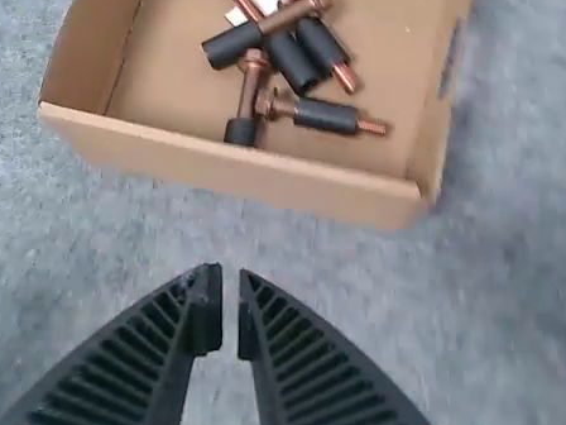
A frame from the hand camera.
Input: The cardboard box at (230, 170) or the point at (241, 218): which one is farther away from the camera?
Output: point at (241, 218)
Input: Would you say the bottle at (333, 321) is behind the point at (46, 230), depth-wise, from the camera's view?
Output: No bottle visible
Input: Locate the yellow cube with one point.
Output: No yellow cube visible
